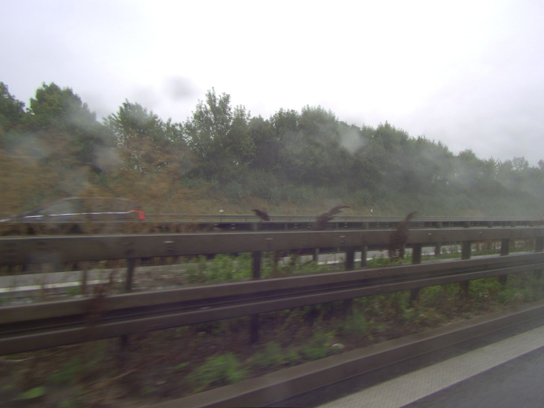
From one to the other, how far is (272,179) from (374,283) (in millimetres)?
28882

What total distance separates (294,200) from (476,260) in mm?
28199

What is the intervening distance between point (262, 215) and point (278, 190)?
26.1 m

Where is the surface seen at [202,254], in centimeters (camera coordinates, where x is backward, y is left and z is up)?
(-302, 63, -44)

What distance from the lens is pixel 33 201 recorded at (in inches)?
126

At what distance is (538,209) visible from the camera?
10.7m

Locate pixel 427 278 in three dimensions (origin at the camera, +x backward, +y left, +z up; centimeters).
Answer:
(-443, -205, -94)

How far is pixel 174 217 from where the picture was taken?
4087 millimetres

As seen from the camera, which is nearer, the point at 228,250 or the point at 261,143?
the point at 228,250

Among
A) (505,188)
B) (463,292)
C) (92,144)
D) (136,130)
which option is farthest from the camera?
(505,188)

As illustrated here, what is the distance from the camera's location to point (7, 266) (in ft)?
7.50

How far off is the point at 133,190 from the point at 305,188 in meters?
31.4

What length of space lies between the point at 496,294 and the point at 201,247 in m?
4.92

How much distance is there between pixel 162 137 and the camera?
30.0 m

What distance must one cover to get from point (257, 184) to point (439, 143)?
3375cm

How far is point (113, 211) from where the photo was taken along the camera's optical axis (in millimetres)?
3595

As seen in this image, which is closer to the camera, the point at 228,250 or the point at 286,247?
the point at 228,250

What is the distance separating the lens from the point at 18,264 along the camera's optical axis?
2.33m

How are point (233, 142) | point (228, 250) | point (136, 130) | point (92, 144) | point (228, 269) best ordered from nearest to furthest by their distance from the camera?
point (228, 250)
point (228, 269)
point (92, 144)
point (136, 130)
point (233, 142)

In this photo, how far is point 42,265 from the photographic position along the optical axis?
241 centimetres

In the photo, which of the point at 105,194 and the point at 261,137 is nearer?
the point at 105,194

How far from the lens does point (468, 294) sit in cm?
560

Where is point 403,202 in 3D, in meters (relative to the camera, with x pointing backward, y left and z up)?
(-41.75, -16.36, 0.14)
